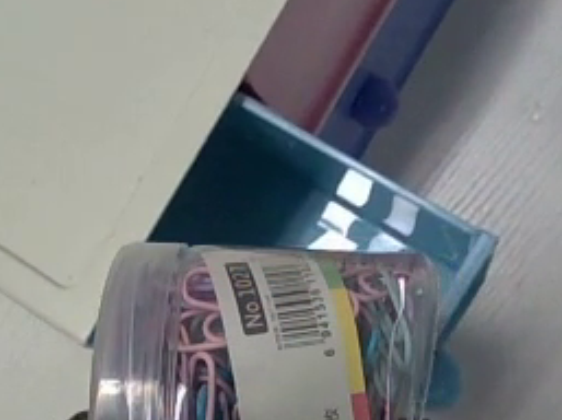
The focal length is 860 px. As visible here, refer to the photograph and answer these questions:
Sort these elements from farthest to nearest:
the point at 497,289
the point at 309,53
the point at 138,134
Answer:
the point at 497,289 > the point at 309,53 > the point at 138,134

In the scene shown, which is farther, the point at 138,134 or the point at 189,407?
the point at 138,134

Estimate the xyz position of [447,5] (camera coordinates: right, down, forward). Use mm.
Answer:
(69, -84, 373)

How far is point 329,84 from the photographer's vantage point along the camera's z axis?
0.287 meters

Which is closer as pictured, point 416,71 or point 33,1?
point 33,1

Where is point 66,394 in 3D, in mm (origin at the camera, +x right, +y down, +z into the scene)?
(-97, 83, 380)

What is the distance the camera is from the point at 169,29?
0.734 feet

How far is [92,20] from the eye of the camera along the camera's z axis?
8.99 inches

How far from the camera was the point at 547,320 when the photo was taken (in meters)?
0.342

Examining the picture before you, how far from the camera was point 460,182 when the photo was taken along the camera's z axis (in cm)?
36.1

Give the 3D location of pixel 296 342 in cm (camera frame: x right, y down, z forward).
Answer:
(0.2, 2.0, 12.8)

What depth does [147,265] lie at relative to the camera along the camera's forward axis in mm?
140

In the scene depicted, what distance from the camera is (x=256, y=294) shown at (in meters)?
0.134

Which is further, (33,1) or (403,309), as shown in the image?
(33,1)

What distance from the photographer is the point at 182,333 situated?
129 millimetres

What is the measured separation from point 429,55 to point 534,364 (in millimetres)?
136

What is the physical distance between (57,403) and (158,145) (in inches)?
8.02

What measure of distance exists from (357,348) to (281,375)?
0.013 meters

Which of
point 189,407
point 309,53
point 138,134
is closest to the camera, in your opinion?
point 189,407

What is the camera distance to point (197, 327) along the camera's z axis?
0.424ft

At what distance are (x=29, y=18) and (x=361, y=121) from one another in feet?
0.467

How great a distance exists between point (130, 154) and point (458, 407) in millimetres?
193
